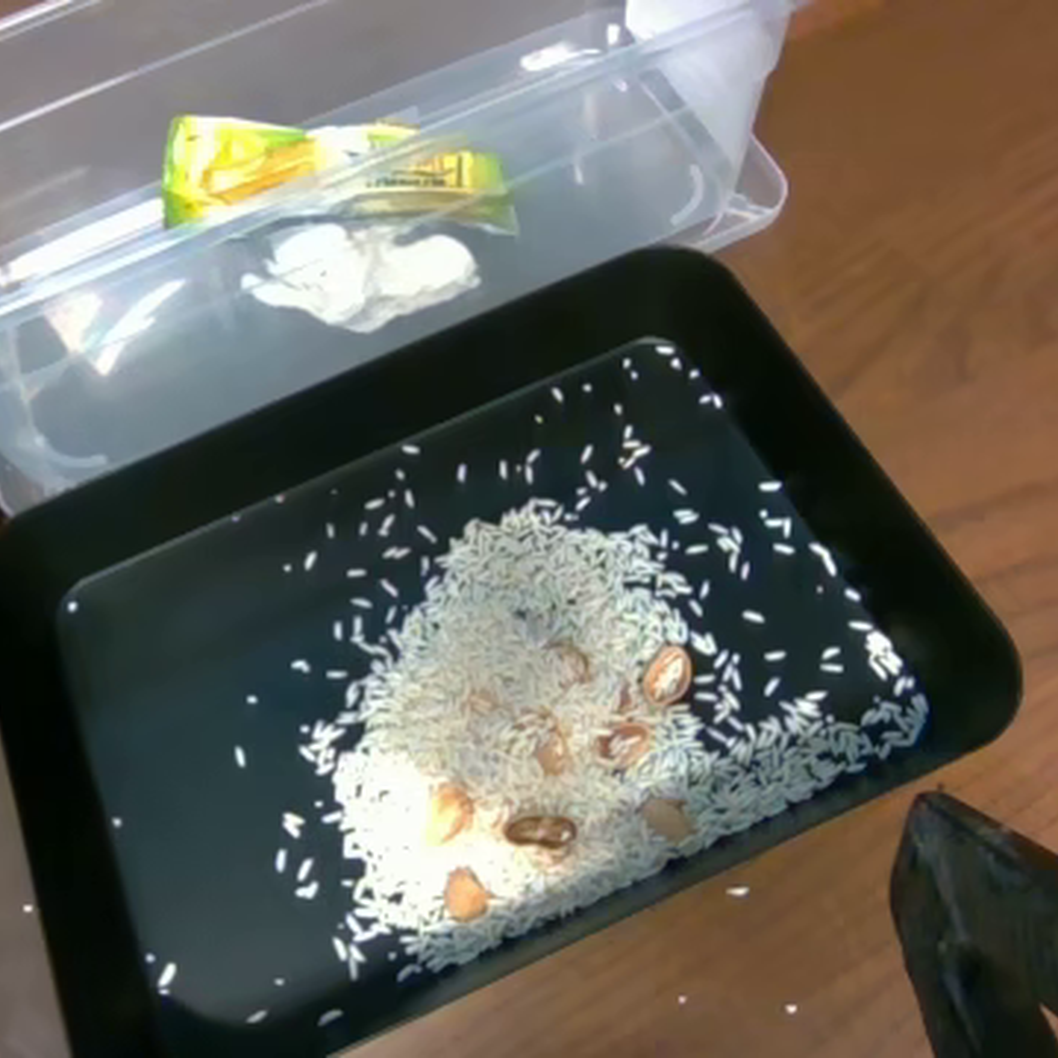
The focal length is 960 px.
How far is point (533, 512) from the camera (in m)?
0.325
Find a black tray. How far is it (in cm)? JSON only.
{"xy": [148, 598], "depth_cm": 33.0}
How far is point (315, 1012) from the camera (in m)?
0.269
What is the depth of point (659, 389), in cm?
33.9
